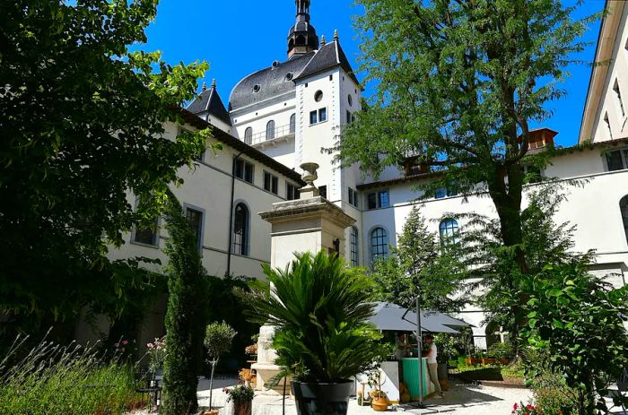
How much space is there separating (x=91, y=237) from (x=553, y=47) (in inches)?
454

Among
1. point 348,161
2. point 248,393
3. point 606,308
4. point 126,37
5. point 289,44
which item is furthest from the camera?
point 289,44

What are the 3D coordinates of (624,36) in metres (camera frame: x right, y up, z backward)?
(13.03, 7.18, -18.98)

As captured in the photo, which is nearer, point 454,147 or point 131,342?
point 454,147

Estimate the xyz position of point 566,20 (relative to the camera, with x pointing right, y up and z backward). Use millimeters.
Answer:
(6594, 4896, -11828)

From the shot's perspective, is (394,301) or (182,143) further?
(394,301)

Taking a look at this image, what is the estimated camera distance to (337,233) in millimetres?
9180

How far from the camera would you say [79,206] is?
4598 mm

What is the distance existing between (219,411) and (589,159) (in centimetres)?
2383

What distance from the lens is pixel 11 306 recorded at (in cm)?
401

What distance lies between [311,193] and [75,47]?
16.8 ft

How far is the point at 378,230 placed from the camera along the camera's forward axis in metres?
30.9

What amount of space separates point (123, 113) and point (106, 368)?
201 inches

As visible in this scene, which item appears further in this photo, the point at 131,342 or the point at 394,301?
the point at 394,301

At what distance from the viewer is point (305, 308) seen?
4.82 m

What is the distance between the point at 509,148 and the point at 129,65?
9766 mm

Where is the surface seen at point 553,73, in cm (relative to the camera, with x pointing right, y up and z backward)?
(615, 345, -1161)

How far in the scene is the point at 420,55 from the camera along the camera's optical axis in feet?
42.6

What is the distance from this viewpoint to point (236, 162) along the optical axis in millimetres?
23719

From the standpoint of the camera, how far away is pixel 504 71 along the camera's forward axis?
11.8m

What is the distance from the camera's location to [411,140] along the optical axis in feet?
39.9

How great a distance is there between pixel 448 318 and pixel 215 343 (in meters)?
8.43

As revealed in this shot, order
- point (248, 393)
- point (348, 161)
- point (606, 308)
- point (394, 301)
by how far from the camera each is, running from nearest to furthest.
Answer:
point (606, 308)
point (248, 393)
point (348, 161)
point (394, 301)
